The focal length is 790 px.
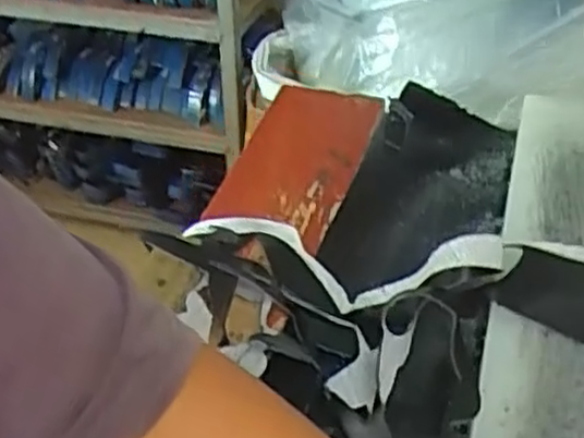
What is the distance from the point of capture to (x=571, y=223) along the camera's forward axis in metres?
0.610

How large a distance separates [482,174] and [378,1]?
2.776ft

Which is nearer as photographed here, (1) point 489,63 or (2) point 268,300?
(2) point 268,300

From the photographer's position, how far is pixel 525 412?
47.1 cm

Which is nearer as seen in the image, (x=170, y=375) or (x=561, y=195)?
(x=170, y=375)

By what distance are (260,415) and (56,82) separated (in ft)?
5.117

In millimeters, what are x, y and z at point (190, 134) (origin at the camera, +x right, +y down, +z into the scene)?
(-221, -184, 1724)

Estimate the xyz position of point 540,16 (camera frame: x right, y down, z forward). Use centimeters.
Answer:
(27.3, -22.2, 86.9)

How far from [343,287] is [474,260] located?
103mm

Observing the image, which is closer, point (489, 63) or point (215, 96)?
point (489, 63)

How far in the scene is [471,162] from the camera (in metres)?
0.731

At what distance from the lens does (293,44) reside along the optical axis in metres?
1.628

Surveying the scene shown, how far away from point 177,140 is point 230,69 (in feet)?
0.805

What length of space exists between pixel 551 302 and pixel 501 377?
0.091 m

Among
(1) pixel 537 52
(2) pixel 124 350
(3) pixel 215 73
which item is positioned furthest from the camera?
(3) pixel 215 73

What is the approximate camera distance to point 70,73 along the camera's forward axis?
5.742 ft

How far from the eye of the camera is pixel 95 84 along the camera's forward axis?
1754 mm

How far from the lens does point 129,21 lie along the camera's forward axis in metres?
1.509

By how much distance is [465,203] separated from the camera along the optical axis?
69.6cm

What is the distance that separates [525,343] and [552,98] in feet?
1.060

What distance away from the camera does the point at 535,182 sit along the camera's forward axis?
66.5 centimetres

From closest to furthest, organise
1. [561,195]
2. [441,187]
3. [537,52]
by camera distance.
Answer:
1. [561,195]
2. [441,187]
3. [537,52]

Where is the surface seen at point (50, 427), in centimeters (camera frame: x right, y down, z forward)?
(-9.0, 7.8, 29.7)
